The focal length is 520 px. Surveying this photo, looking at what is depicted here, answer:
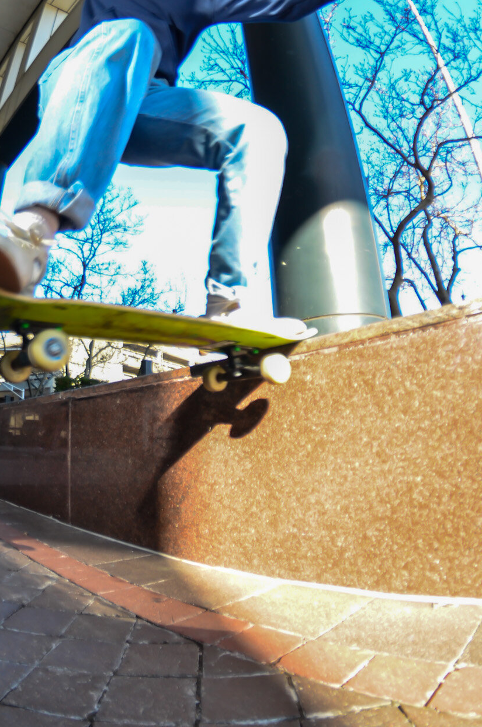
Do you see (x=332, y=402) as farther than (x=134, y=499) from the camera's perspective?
No

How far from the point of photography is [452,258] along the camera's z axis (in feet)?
51.7

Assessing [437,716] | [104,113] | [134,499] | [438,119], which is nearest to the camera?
[437,716]

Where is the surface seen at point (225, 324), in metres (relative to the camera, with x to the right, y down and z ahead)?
(-0.07, -0.17, 2.19)

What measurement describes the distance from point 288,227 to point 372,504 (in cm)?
263

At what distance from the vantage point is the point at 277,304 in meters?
4.30

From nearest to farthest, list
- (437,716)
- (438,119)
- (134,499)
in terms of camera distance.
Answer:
(437,716) < (134,499) < (438,119)

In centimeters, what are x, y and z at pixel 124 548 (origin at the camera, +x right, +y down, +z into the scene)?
(-69, 108, 307)

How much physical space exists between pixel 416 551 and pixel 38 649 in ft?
4.43

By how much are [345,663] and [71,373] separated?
2587cm

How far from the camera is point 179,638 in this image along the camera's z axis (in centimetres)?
177

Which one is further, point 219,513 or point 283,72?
point 283,72

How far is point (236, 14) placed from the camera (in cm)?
277

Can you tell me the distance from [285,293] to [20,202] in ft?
8.25

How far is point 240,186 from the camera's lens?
99.4 inches

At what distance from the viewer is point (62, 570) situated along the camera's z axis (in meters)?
2.45

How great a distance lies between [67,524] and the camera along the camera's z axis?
3743mm

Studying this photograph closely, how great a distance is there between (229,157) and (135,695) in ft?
7.30

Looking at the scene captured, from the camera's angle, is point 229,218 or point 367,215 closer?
point 229,218

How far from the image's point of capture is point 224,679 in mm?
1506

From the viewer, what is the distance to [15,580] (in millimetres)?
2212

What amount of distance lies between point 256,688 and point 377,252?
3350mm

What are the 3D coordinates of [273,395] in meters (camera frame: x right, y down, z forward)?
(0.14, 0.15, 2.52)
